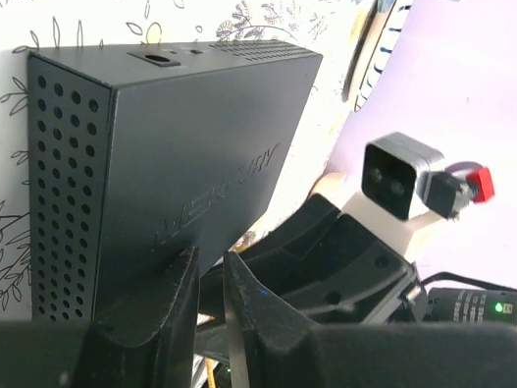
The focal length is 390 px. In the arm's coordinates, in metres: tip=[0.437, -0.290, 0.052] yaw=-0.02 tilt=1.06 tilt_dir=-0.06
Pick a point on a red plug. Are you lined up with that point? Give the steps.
Red plug: at (481, 177)
Going straight down, the gripper lands at: (140, 223)
Offset right in the image ≈ 0.131 m
Offset up in the image ≈ -0.025 m, ignoring height (the point only appears above the landing spot because of the viewpoint)
Image right, in the arm's axes = (cos(yaw), sin(yaw)) = (cos(-0.02), sin(-0.02)) = (1.000, -0.020)
Image up, in the arm's axes = (-sin(yaw), cos(yaw)) = (0.020, 1.000)
Move = offset right × image right + offset up × image up = 0.131 × (1.000, -0.020) + (-0.025) × (0.020, 1.000) = (0.131, -0.028) m
Goal = tip + move = (0.437, -0.290) + (0.131, -0.028) = (0.568, -0.318) m
Distance to move = √(0.131² + (-0.028)²) = 0.134 m
Lined up (within 0.02 m)? 0.134 ≥ 0.02, so no
